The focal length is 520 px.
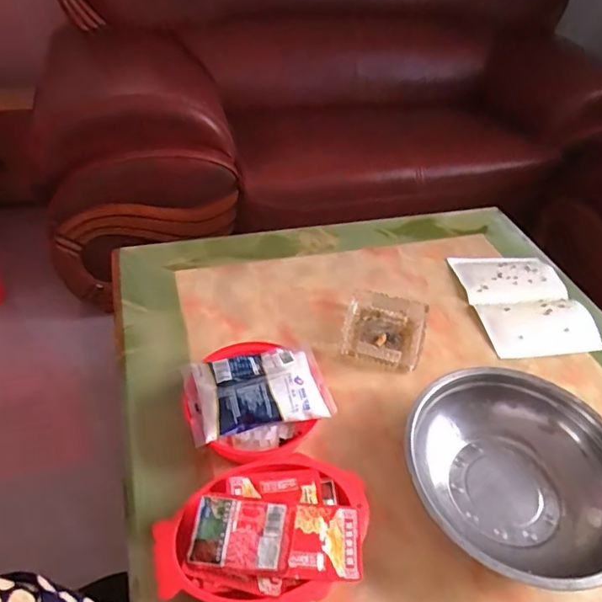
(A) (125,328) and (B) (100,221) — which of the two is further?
(B) (100,221)

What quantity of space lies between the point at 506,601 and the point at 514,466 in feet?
0.538

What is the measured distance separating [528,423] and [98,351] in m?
1.107

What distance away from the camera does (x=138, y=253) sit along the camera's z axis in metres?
0.942

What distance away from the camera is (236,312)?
842 mm

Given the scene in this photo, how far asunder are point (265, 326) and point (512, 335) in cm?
39.1

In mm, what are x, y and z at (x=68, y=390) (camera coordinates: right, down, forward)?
(-599, 230, 1364)

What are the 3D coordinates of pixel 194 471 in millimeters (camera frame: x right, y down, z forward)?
(-129, 208, 641)

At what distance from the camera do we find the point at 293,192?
141.0 cm

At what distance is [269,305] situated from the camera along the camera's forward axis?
84.9cm

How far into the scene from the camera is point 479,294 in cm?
89.0

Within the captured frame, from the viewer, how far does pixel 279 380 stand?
63.6cm

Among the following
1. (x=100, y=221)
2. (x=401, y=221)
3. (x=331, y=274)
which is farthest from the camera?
(x=100, y=221)

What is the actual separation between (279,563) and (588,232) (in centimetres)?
122.8

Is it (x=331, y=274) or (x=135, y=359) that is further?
(x=331, y=274)

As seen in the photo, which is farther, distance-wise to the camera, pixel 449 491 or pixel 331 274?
pixel 331 274

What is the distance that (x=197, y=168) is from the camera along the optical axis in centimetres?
129.1

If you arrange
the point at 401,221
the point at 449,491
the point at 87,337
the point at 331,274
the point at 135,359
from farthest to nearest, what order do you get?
the point at 87,337 → the point at 401,221 → the point at 331,274 → the point at 135,359 → the point at 449,491

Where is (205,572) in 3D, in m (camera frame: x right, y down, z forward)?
(-0.090, 0.258, 0.503)

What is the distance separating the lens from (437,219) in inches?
41.88

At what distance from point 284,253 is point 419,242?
26.9cm

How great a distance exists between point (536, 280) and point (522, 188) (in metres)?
0.748

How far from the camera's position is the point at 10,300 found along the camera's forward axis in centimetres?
148.2
